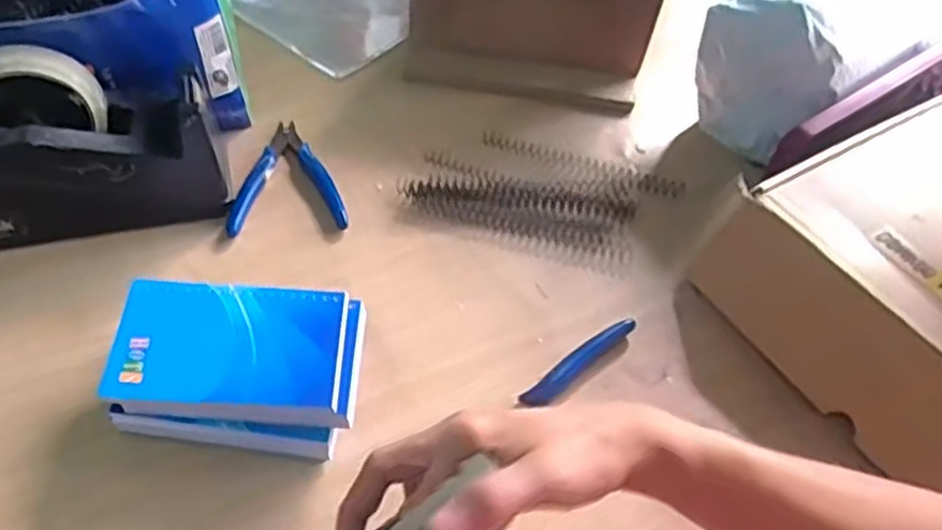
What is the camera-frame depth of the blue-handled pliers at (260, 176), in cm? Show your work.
Edges: (226, 220), (349, 219)
True span across the view: about 9.6 cm
Apparent span = sqrt((349 - 226)^2 + (220 - 219)^2) = 123 px
Focal length: about 790 px
Depth = focal length * true span / apparent span = 790 * 9.6 / 123 = 61.7 cm
